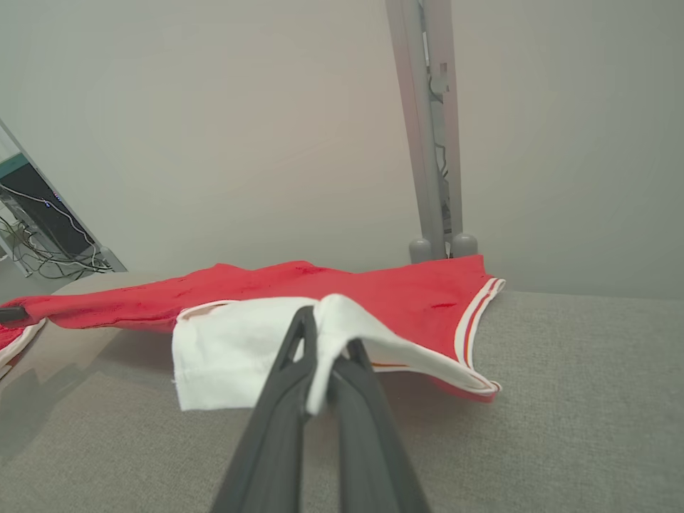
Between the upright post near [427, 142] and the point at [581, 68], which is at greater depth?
The upright post near [427, 142].
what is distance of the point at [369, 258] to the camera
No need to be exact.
Approximately 677 mm.
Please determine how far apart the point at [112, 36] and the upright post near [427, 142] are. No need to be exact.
Approximately 533 mm.
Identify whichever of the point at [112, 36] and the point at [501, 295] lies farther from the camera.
The point at [112, 36].
